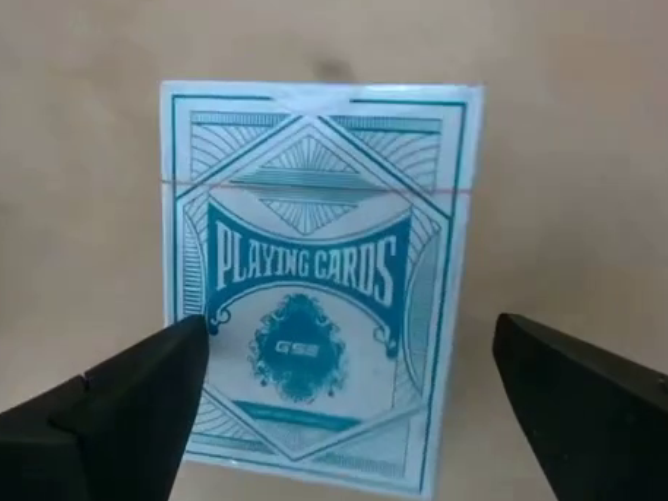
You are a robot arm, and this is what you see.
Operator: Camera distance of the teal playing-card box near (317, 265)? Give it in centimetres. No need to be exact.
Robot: approx. 10 cm
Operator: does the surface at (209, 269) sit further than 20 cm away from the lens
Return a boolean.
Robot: false
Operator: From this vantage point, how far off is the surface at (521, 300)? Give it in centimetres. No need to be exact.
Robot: approx. 11 cm
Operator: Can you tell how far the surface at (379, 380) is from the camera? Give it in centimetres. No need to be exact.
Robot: approx. 10 cm
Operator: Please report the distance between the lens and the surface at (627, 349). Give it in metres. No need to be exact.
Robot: approx. 0.11 m
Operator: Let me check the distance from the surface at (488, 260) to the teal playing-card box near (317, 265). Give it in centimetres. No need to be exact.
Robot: approx. 4 cm
